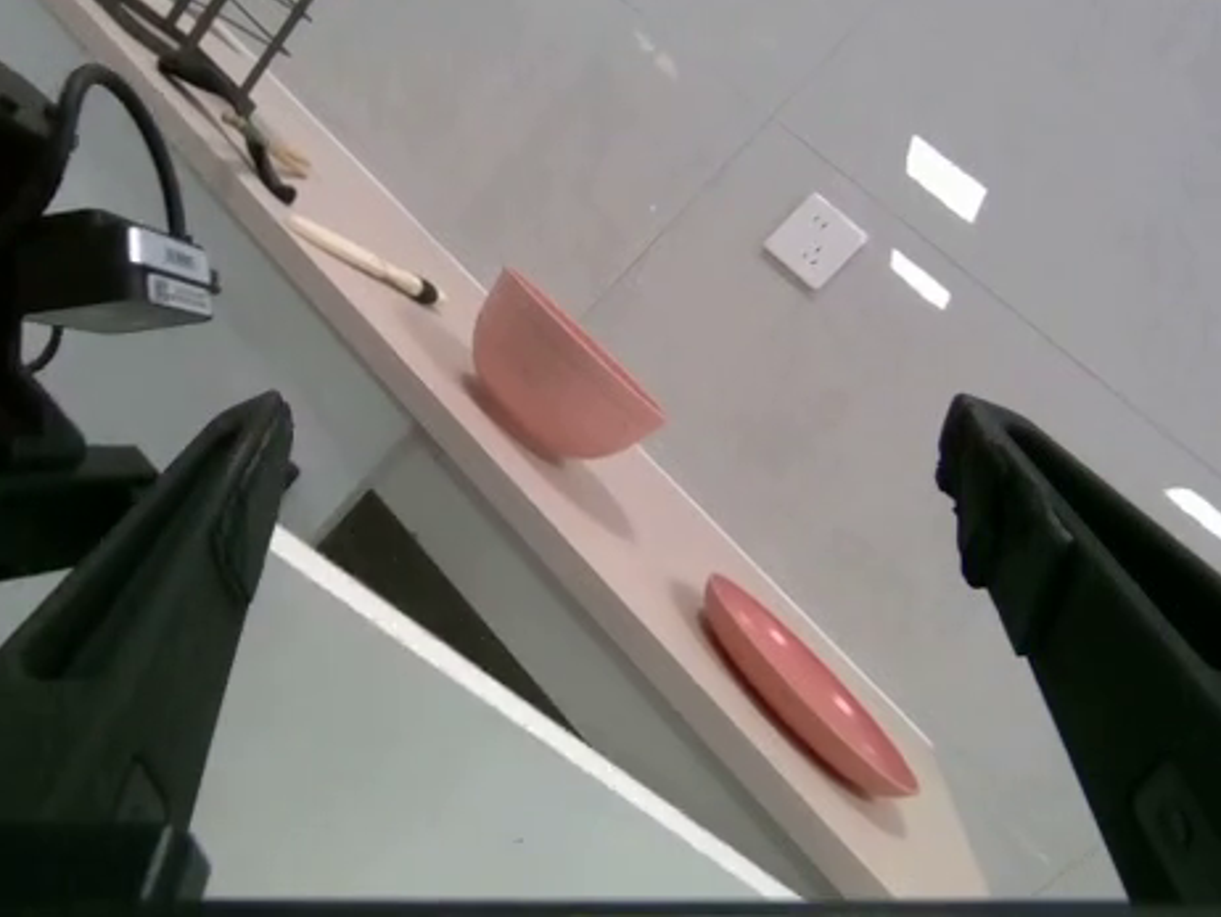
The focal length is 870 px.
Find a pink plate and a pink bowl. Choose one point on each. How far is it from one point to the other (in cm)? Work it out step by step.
Pink plate: at (796, 704), depth ~ 45.6 cm
Pink bowl: at (569, 400), depth ~ 51.0 cm
Offset in the image plane ~ 20.2 cm
Depth offset = 51.0 - 45.6 = 5.4 cm
Straight-line distance = sqrt(offset in the image plane**2 + depth offset**2) = sqrt(20.2**2 + 5.4**2) = 20.9 cm
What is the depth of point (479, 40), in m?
1.210
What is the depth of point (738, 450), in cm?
103.2
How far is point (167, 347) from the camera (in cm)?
57.1
